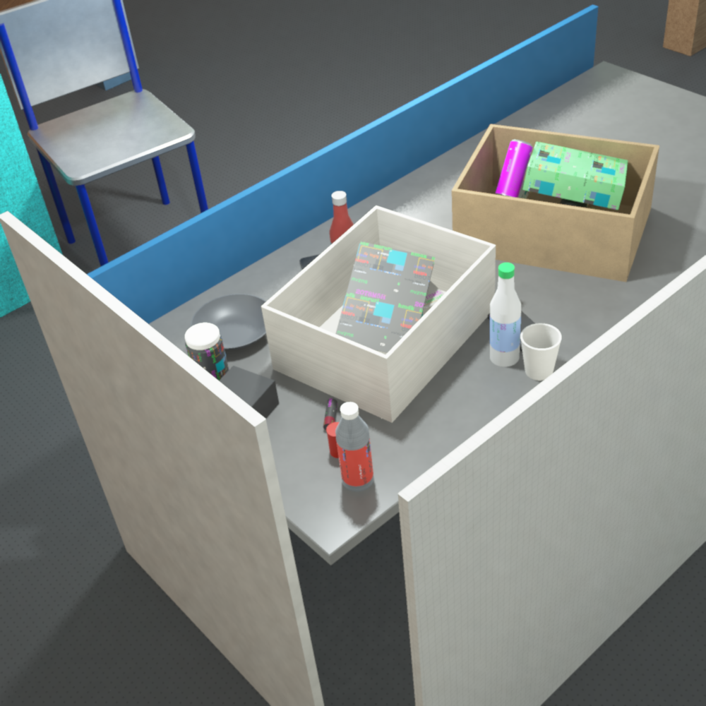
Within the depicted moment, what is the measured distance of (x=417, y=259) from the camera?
2.10 metres

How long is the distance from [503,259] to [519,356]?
1.079 feet

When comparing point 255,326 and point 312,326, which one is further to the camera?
point 255,326

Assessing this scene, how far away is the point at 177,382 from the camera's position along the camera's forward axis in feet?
5.19

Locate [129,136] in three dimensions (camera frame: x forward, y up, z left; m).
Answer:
(3.235, 0.695, 0.717)

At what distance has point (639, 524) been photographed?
2.06 m

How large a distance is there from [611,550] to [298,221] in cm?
107.9

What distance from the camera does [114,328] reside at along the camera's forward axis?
1692mm

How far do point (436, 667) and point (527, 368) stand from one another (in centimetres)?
62.4

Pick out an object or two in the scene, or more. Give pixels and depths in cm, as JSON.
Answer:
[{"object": "book", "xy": [384, 296], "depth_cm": 206.6}, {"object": "bottle", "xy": [354, 450], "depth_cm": 176.5}]

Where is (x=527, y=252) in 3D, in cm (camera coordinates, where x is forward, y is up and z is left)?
(227.0, 22.7, -39.2)

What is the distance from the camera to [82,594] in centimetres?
248.7

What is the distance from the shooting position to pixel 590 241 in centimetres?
218.6

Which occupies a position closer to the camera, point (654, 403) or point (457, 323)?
point (654, 403)

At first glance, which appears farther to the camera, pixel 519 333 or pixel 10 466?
pixel 10 466

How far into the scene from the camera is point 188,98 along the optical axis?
4.38 meters

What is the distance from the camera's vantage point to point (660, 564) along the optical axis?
2.29 m

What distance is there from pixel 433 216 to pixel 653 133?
67.6cm
